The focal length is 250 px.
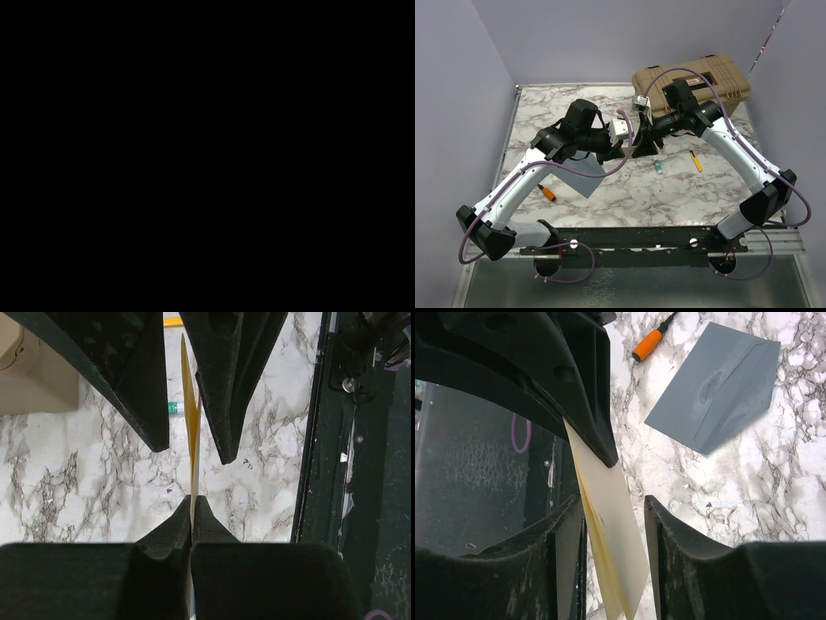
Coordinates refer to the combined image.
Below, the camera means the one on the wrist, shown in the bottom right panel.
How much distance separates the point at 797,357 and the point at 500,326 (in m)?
0.466

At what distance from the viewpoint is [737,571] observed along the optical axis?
3.3cm

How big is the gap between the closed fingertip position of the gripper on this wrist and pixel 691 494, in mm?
280

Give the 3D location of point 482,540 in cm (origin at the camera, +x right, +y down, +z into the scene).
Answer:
(-29.2, 15.1, 52.1)

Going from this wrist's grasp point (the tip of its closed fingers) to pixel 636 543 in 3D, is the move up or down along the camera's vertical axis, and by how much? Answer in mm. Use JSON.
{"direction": "down", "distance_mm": 31}

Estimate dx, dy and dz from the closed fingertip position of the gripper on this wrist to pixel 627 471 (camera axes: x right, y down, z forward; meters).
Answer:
(0.014, -0.013, 0.299)

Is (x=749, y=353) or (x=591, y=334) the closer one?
(x=591, y=334)

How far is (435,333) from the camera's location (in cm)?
7.2

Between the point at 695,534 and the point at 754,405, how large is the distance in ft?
1.251

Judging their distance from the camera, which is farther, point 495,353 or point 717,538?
point 717,538

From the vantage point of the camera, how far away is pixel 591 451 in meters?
0.143

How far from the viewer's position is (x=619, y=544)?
0.448ft

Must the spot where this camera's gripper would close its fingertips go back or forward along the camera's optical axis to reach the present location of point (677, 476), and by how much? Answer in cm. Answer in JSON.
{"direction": "forward", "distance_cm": 26.8}

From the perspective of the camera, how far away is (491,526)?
0.521m

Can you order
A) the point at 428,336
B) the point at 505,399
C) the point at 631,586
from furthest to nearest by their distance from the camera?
the point at 631,586, the point at 505,399, the point at 428,336

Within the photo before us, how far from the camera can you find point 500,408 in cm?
58.7

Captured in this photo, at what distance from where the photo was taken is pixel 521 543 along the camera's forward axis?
0.080m

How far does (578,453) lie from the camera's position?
0.412 ft

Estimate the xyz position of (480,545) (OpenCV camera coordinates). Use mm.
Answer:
(-297, 163, 520)

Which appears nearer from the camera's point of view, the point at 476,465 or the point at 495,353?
the point at 495,353

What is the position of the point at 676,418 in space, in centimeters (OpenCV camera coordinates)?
(9.4, -8.6, 43.7)

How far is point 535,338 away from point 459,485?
2.026ft

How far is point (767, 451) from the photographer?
379 mm

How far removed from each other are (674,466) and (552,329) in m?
0.363

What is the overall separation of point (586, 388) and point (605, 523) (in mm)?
71

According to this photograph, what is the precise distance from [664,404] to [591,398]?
0.339 metres

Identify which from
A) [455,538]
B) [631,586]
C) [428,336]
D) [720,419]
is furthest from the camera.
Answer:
[455,538]
